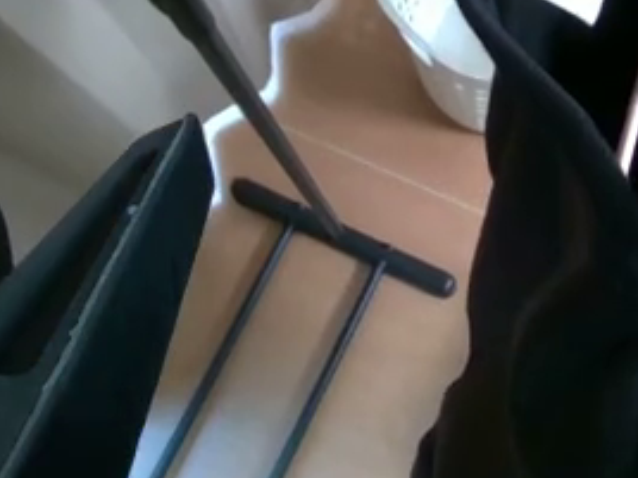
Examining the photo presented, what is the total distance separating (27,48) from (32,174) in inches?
8.37

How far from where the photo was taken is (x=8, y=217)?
3.224 ft

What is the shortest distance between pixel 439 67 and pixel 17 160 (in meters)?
0.534

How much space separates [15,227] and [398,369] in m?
0.579

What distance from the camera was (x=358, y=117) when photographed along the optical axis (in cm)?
133.2

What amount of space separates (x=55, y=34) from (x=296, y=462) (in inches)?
28.46

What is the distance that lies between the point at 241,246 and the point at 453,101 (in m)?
0.426

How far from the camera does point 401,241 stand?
4.150ft

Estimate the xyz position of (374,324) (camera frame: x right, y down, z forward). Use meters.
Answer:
(0.094, 0.134, 1.246)

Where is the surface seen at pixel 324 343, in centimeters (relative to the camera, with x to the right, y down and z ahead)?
(1.6, 16.3, 125.3)

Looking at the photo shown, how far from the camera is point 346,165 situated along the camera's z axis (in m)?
1.318

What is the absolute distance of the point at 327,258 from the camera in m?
1.286

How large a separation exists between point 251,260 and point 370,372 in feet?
0.882

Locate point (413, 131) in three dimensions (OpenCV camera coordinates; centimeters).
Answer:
(16.4, -18.4, 130.4)

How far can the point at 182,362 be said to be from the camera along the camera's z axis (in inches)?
50.60

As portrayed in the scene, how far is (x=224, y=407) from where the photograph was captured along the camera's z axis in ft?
4.164

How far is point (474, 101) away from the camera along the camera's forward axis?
1115 millimetres

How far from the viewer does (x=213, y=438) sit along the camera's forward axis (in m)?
1.262
